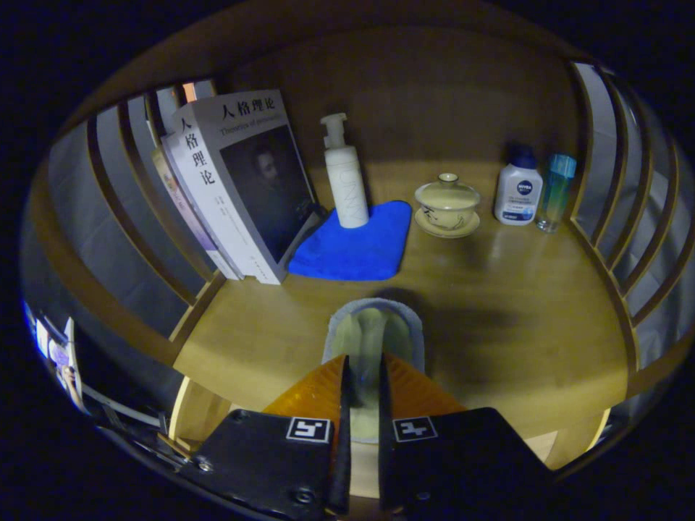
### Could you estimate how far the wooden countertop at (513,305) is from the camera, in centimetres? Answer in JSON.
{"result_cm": 17.2}

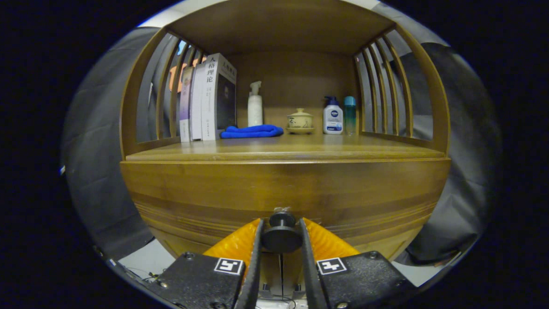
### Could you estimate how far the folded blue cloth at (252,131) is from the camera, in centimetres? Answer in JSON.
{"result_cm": 37.4}

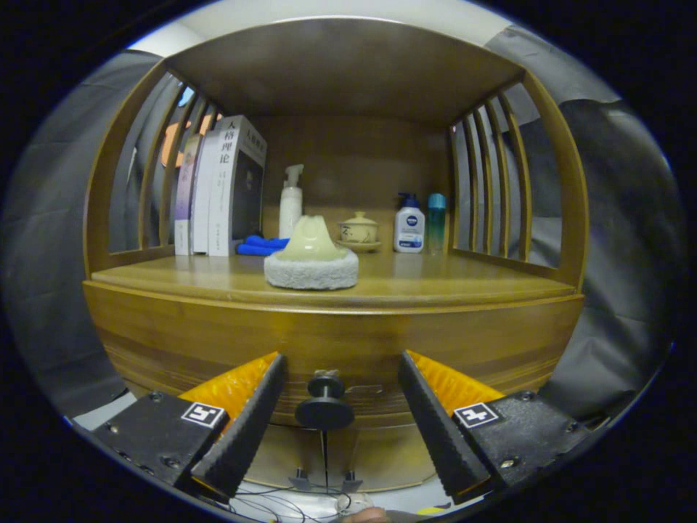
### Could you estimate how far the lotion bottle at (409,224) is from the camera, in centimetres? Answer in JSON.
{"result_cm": 42.8}

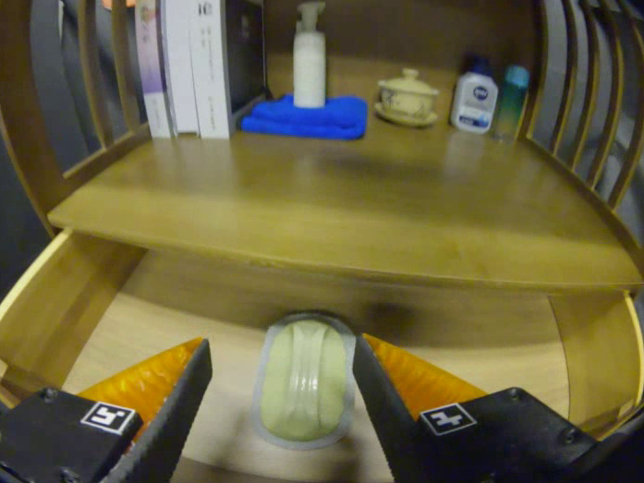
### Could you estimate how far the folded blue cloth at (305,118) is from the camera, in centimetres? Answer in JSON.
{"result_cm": 27.9}

